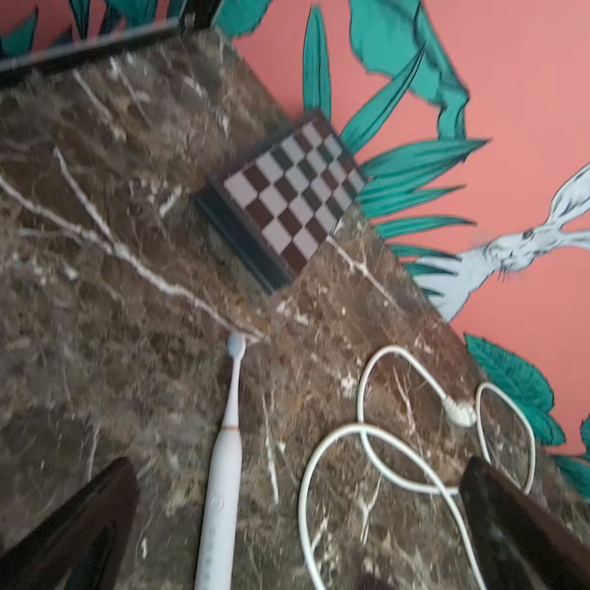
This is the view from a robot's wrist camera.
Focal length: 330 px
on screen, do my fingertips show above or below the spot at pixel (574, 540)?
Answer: above
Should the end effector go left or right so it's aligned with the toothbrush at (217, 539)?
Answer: left
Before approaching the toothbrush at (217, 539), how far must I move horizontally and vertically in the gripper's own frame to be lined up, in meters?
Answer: 0.054 to the left, 0.163 down
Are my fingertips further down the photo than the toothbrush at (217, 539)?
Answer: no
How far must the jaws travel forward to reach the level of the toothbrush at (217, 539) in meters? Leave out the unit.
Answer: 0.069
